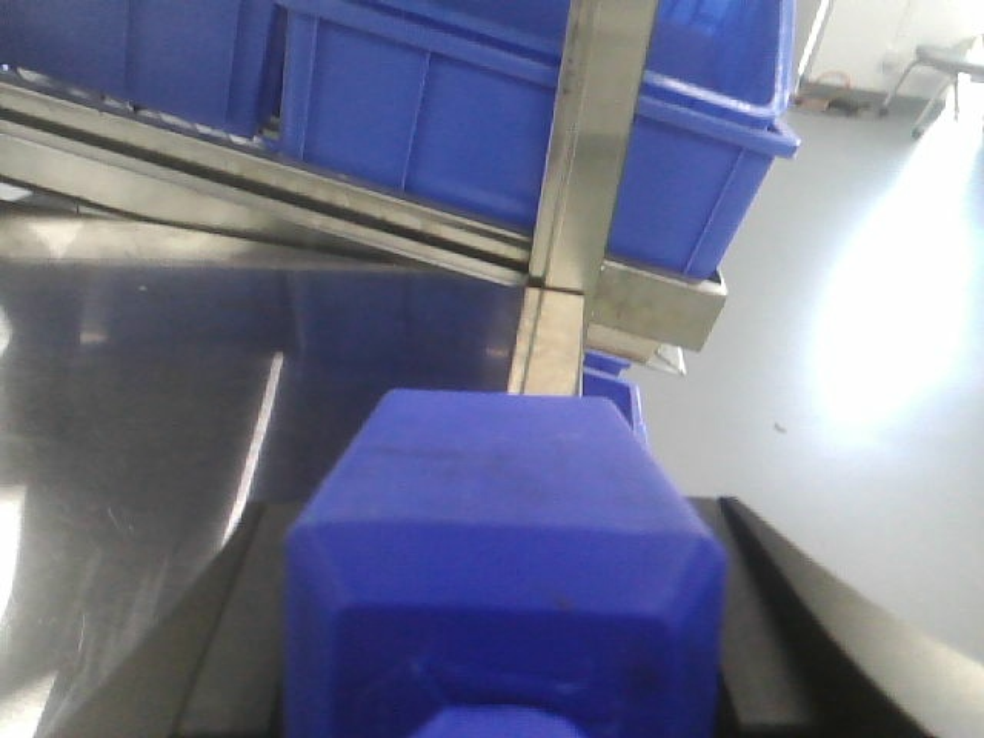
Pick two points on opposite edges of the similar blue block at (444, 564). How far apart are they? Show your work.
Physical span ≈ 4.0 cm
Edge pixels: (289, 564), (723, 564)
Apparent span = 723 − 289 = 434 px
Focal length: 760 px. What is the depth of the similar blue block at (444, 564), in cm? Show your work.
Distance = focal length × physical span ÷ apparent span = 760 × 4.0 ÷ 434 = 7.0 cm
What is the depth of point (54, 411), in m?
0.460
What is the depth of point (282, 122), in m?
0.713
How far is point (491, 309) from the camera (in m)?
0.646
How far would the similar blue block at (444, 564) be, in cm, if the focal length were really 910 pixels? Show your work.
Distance = focal length × physical span ÷ apparent span = 910 × 4.0 ÷ 434 = 8.4 cm
